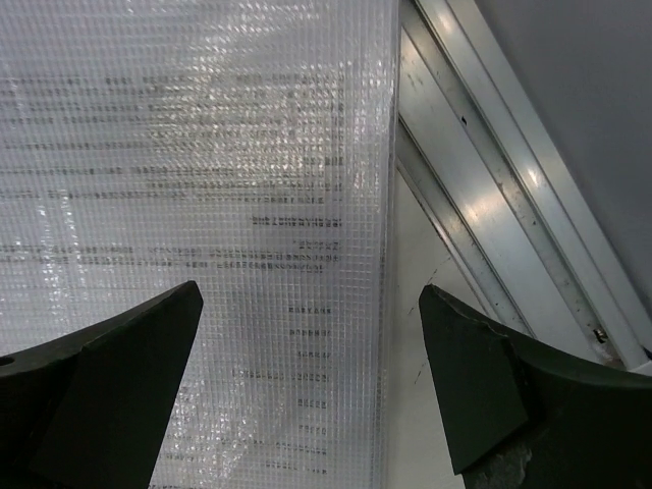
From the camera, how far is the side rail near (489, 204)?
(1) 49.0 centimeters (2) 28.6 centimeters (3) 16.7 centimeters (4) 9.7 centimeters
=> (3) 16.7 centimeters
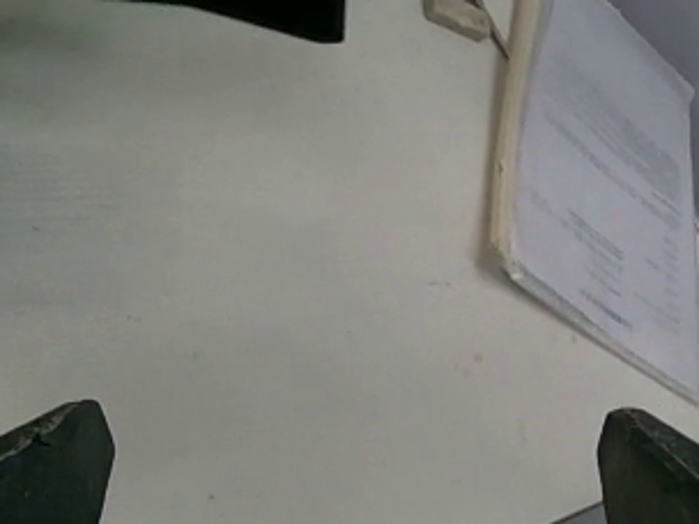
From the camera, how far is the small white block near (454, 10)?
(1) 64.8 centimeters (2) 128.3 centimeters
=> (1) 64.8 centimeters
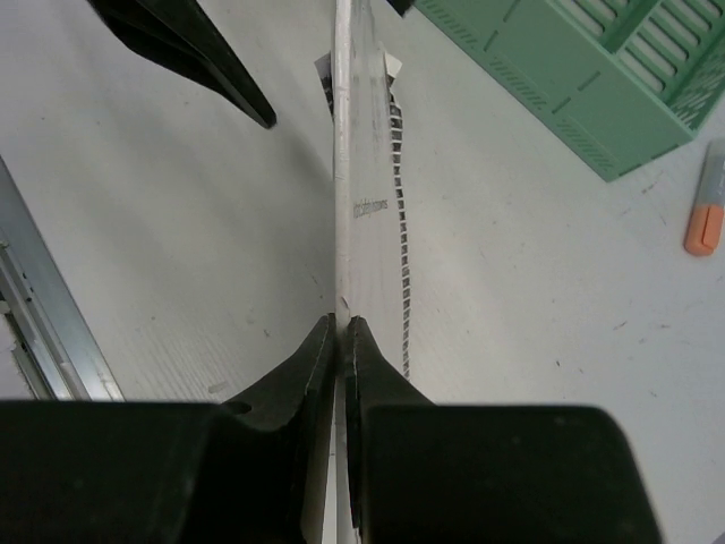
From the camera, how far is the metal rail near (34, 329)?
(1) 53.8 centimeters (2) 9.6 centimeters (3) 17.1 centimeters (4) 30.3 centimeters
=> (4) 30.3 centimeters
